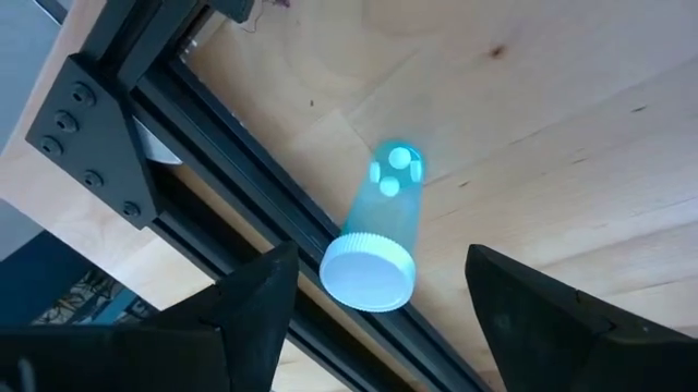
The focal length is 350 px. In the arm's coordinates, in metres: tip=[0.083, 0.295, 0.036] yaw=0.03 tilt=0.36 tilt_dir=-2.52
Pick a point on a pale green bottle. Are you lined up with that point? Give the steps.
Pale green bottle: at (376, 233)
Spot straight below the gripper: (384, 261)
Error right in the image: about -0.001 m
Error up in the image: about 0.016 m
Image right, in the arm's axes = (cos(yaw), sin(yaw)) = (cos(0.03), sin(0.03)) = (1.000, 0.030)
Image up, in the arm's axes = (-sin(yaw), cos(yaw)) = (-0.030, 1.000)
Move = error right * image right + error up * image up = -0.001 * (1.000, 0.030) + 0.016 * (-0.030, 1.000) = (-0.001, 0.016) m
New position = tip + move = (0.083, 0.295) + (-0.001, 0.016) = (0.082, 0.311) m
Distance to move = sqrt((-0.001)^2 + 0.016^2) = 0.016 m
Lined up (within 0.02 m)? 0.016 < 0.02, so yes
